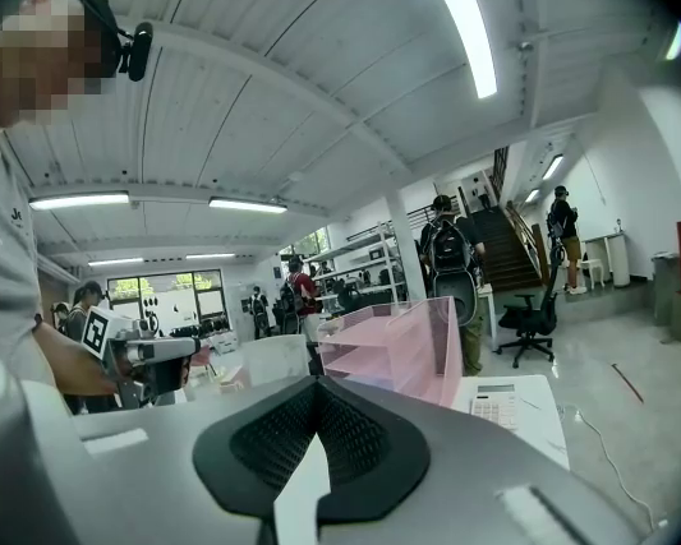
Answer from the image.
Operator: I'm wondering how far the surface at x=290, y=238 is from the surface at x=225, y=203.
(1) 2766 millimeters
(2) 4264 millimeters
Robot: (1) 2766 millimeters
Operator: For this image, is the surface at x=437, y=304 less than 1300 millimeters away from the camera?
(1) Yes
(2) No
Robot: (1) Yes
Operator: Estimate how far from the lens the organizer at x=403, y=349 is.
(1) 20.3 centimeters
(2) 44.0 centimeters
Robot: (2) 44.0 centimeters
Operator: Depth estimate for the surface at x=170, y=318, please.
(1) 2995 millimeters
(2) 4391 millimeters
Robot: (2) 4391 millimeters
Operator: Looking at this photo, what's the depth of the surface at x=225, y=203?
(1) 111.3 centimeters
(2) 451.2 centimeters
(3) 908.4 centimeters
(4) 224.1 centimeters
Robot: (4) 224.1 centimeters
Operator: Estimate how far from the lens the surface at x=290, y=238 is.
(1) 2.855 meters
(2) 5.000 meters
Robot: (2) 5.000 meters
